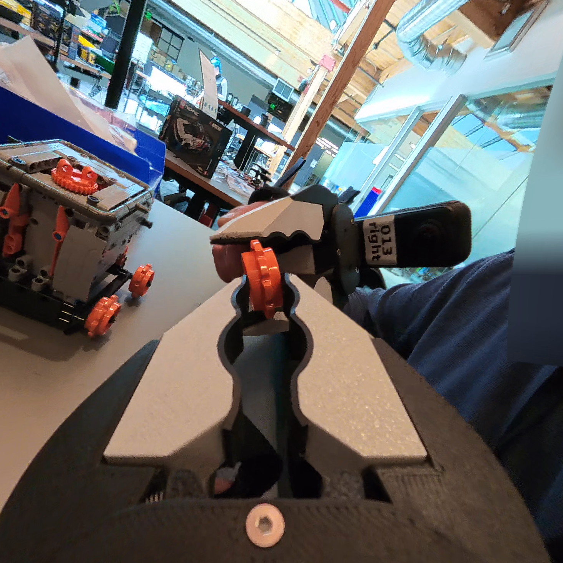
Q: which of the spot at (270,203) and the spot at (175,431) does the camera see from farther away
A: spot at (270,203)
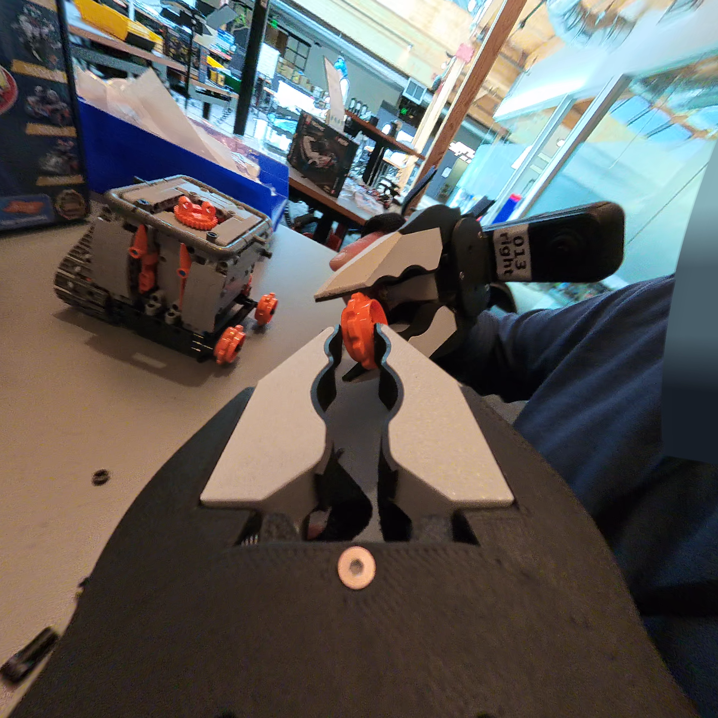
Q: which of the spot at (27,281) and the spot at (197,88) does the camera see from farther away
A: spot at (197,88)
